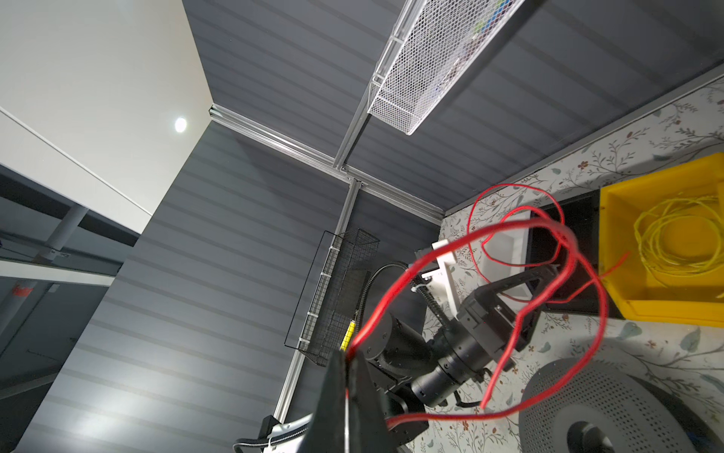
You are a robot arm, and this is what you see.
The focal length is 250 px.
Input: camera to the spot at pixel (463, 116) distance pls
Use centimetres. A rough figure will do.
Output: 63 cm
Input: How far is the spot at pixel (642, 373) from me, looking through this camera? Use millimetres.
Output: 347 mm
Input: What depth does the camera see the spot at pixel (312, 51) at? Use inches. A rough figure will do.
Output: 24 in
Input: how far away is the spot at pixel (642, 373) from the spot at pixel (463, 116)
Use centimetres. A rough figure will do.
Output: 53 cm
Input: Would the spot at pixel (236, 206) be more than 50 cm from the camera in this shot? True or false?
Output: true
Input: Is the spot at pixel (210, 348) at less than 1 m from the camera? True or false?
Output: true
